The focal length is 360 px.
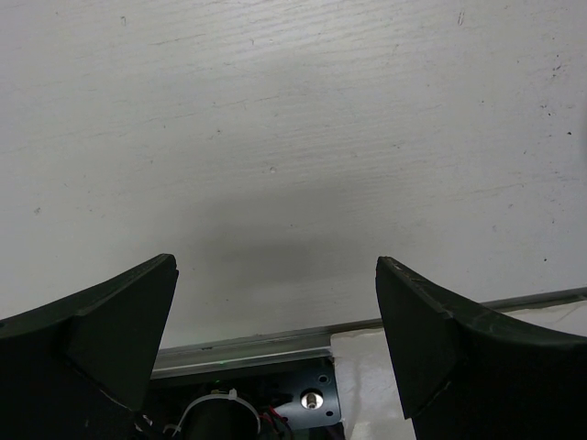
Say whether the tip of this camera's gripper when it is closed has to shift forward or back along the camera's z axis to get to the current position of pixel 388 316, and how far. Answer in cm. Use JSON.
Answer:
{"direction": "back", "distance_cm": 1.9}

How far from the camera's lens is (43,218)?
0.838 feet

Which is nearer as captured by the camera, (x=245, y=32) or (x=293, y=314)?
(x=245, y=32)

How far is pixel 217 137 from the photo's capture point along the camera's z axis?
0.234m

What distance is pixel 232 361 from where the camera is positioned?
0.302 metres

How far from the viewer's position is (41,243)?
263 mm

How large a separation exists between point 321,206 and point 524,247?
0.501ft

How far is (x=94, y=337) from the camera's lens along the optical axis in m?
0.088

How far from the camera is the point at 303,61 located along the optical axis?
216 millimetres

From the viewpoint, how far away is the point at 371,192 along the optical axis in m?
0.247

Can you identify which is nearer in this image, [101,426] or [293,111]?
[101,426]

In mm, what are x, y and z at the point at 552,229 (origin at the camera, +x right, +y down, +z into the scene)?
(191, 4, 256)

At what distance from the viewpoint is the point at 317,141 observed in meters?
0.234

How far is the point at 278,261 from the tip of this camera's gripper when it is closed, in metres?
0.118

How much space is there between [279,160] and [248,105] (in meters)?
0.040

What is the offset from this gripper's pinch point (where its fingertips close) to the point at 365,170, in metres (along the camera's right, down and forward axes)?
(0.058, -0.052, 0.092)

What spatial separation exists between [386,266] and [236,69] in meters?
0.154

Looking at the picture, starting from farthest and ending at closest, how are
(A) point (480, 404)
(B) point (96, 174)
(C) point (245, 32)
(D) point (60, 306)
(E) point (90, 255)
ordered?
1. (E) point (90, 255)
2. (B) point (96, 174)
3. (C) point (245, 32)
4. (D) point (60, 306)
5. (A) point (480, 404)

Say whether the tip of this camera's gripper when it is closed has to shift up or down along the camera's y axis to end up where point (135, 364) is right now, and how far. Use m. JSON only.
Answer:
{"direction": "down", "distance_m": 0.027}

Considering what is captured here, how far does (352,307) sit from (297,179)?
0.368 ft

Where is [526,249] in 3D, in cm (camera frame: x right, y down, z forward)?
(17.6, 1.9, 26.2)

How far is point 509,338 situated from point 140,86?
231mm

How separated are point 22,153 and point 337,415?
32.1cm

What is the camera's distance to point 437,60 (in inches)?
8.46

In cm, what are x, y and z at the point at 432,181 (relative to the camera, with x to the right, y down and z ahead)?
(9.9, -2.9, 24.3)

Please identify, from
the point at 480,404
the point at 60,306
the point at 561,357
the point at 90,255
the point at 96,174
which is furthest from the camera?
the point at 90,255
